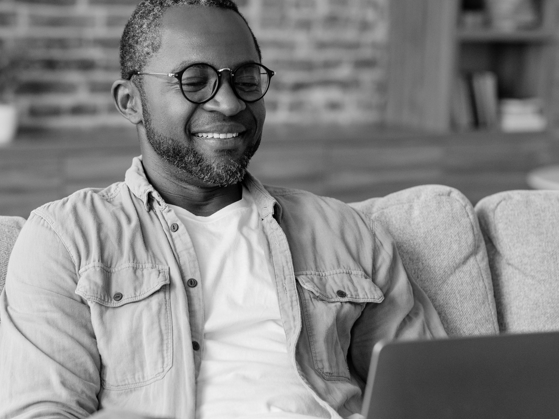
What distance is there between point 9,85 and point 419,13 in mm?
1629

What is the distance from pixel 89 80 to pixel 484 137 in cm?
155

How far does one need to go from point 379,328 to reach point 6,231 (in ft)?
2.08

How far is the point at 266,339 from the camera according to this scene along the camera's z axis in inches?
60.4

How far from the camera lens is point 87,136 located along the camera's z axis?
3.64 meters

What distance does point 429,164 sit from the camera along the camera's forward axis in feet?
13.0

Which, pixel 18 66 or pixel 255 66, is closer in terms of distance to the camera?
pixel 255 66

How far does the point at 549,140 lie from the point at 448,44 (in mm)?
624

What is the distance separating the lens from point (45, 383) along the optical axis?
1340mm

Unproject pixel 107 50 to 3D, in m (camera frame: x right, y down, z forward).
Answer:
(-0.64, -0.59, 3.75)

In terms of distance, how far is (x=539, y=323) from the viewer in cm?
185

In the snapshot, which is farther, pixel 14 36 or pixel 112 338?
pixel 14 36

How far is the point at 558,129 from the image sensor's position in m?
4.16

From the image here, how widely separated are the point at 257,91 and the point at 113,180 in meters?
1.93

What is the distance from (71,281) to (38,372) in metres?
0.14

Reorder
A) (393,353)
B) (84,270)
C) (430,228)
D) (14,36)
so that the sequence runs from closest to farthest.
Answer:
1. (393,353)
2. (84,270)
3. (430,228)
4. (14,36)

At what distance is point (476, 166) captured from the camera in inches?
158

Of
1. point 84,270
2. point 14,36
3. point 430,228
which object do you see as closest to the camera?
point 84,270

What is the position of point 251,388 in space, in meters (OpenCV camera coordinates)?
(-0.04, 0.26, 1.47)

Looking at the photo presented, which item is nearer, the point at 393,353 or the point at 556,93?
the point at 393,353

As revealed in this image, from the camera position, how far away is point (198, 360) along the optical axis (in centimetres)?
147

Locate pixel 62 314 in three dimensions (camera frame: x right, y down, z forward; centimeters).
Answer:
(-30, 15, 139)

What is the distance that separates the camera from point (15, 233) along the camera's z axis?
1669mm
